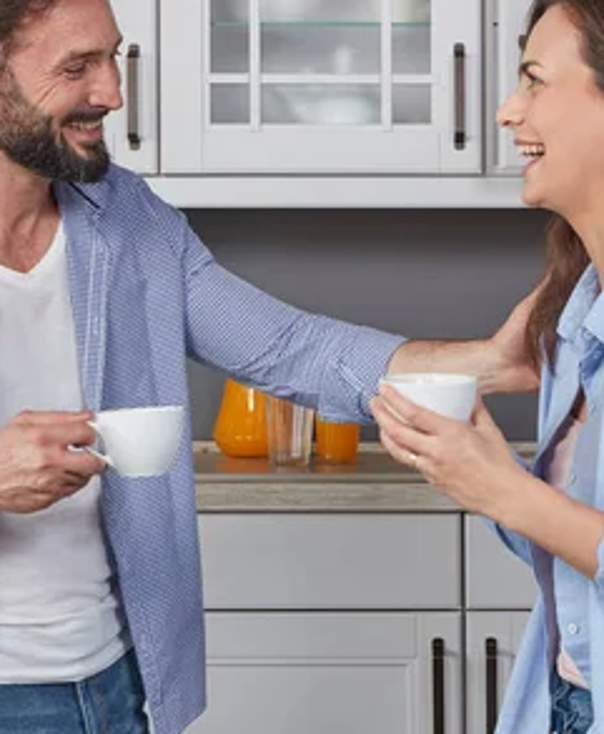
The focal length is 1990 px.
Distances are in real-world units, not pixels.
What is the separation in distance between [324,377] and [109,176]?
335mm

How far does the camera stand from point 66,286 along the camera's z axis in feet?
6.88

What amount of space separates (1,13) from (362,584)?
1315 millimetres

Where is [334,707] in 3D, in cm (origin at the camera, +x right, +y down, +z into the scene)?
(5, 53, 312)

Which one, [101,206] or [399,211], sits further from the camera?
[399,211]

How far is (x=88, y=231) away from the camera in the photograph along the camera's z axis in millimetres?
2126

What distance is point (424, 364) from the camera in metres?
2.27

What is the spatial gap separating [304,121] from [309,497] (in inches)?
25.4

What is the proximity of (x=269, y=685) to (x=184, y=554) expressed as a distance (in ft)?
3.33

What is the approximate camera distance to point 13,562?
1993 millimetres

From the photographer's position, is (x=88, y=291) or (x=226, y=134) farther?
(x=226, y=134)

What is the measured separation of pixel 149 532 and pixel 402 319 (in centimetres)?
166

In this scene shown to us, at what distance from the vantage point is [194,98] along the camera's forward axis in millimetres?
3289

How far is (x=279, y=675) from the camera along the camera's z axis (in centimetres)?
312

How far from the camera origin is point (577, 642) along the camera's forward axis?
1.65 m

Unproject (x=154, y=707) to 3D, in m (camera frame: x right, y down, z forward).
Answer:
(-0.15, 0.35, 2.05)

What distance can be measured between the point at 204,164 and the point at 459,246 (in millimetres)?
601

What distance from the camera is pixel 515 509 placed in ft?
5.14

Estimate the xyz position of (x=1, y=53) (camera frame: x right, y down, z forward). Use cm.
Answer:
(-31, -33, 208)

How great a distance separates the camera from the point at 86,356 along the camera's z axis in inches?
81.3

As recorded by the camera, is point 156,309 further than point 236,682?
No
